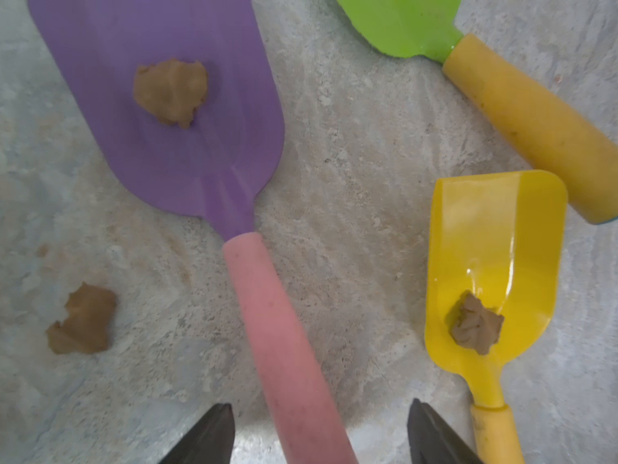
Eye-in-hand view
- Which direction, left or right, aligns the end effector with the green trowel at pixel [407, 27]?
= right
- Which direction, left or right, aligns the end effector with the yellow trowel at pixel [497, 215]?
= right
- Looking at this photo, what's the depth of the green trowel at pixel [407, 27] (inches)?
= 5.2
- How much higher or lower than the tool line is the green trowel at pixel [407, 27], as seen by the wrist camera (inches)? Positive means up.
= +4.8
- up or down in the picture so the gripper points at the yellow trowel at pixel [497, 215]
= up
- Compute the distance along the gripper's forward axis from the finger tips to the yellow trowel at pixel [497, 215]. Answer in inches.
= 2.3
